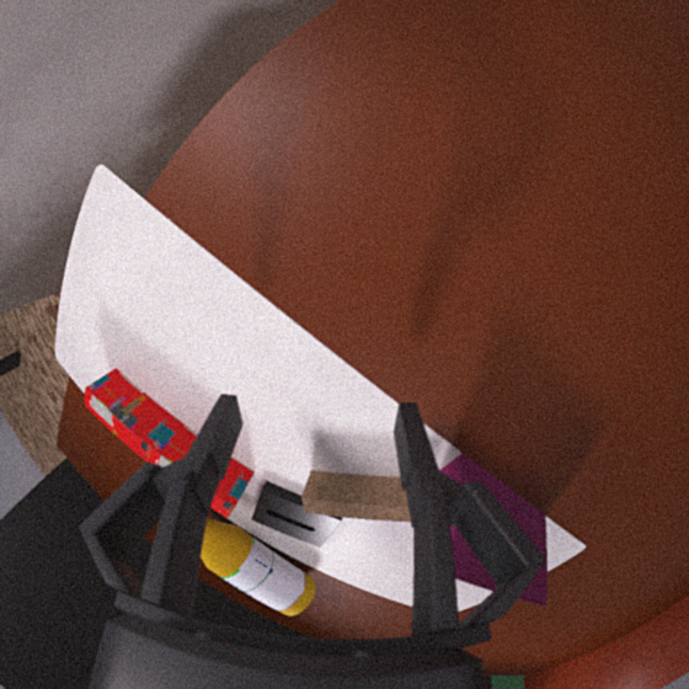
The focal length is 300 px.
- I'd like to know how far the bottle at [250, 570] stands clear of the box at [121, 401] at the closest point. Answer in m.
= 0.051
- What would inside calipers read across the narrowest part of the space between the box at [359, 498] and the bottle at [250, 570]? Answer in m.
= 0.097
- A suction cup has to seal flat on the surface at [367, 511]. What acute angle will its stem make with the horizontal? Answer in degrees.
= 89
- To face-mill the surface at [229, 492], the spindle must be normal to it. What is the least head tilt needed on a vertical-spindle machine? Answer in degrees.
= 90
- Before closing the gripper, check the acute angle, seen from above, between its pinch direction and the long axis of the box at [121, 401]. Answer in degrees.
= 30
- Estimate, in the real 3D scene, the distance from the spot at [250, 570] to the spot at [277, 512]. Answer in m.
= 0.073
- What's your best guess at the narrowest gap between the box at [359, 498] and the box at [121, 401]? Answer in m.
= 0.045
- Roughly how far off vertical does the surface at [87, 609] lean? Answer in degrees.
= 0
